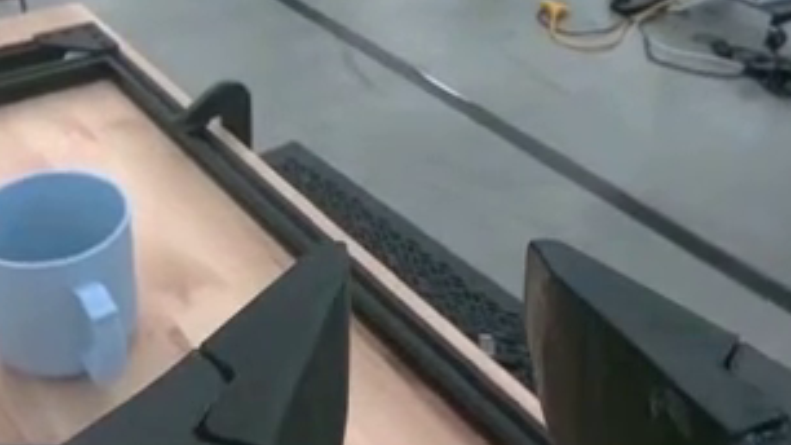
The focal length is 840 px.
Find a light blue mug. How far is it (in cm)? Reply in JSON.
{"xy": [50, 272], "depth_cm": 41.4}
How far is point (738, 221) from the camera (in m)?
2.046
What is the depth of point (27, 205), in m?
0.475
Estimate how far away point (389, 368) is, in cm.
48.7
